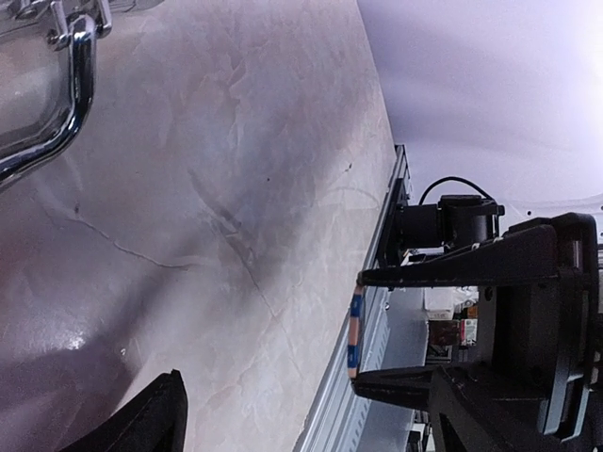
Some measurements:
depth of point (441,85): 51 centimetres
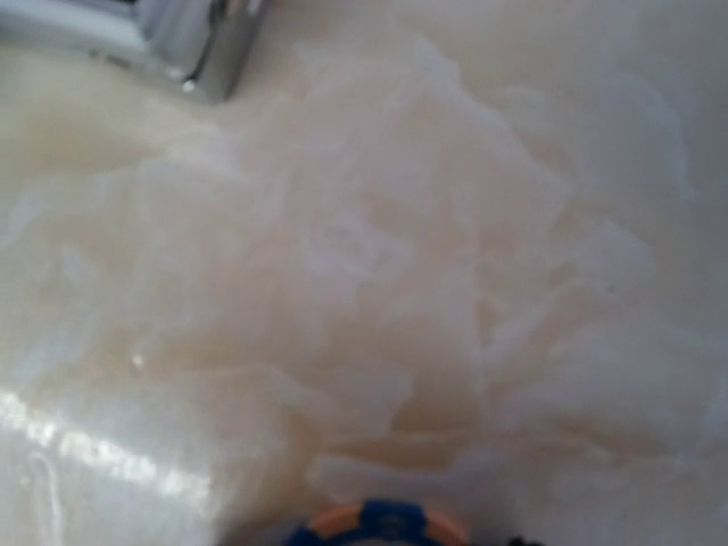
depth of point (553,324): 9 centimetres
